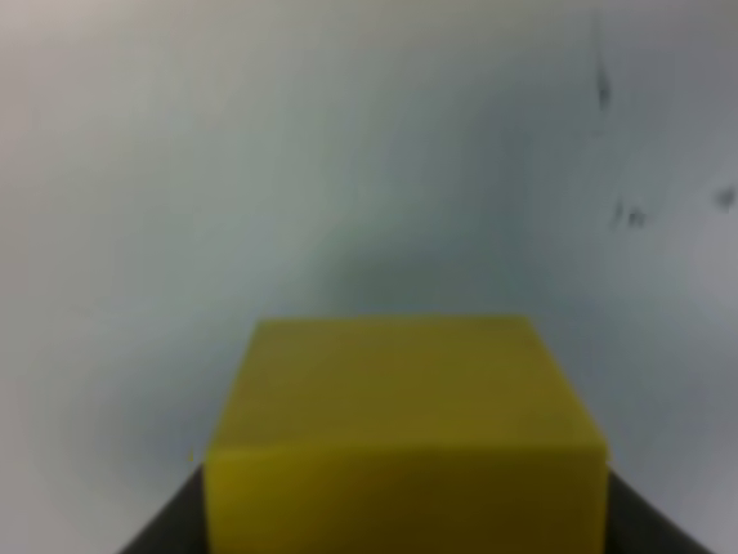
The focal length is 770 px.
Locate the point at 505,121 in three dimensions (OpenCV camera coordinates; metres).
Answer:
(0.027, -0.031, 0.157)

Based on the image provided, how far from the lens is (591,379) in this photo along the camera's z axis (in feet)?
0.589

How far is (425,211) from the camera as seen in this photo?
6.33 inches

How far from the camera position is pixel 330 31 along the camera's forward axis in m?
0.147

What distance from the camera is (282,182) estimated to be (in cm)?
15.5

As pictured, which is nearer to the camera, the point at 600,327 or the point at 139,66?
the point at 139,66

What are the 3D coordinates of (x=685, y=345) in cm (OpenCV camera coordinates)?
(7.2, 1.6, 18.0)

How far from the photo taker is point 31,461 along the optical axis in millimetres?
166

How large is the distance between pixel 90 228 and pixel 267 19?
0.053 meters

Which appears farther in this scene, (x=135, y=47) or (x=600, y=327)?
(x=600, y=327)

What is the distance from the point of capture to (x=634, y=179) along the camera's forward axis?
16.5cm

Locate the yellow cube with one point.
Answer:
[405,437]

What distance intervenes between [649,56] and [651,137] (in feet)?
0.053

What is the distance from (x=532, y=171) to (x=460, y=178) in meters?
0.015

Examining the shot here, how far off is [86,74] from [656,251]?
4.80 inches

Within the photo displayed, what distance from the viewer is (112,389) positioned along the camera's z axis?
16.3 centimetres

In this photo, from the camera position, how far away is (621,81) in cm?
15.8
